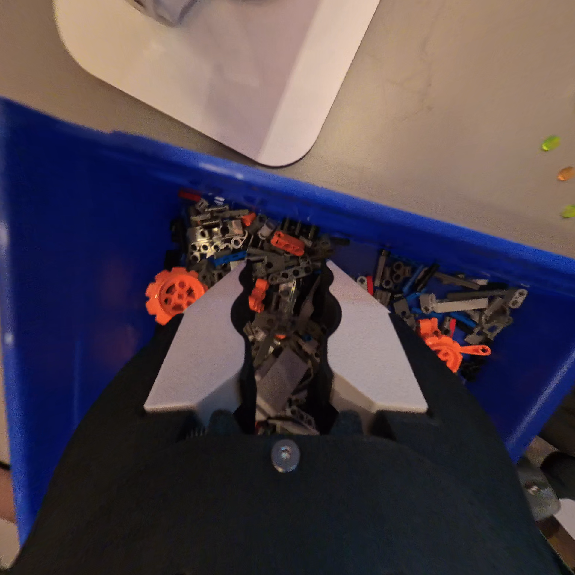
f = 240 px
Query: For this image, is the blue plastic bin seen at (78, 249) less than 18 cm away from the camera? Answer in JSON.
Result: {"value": true}
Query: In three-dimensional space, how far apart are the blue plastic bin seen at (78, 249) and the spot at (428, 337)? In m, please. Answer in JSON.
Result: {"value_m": 0.216}
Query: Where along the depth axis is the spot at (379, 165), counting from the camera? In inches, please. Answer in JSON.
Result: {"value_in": 6.5}
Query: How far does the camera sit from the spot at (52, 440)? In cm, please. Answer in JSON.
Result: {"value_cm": 12.1}
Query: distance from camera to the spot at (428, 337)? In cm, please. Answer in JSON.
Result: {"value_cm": 17.9}
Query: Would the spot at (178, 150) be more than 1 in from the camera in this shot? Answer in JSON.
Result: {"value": true}
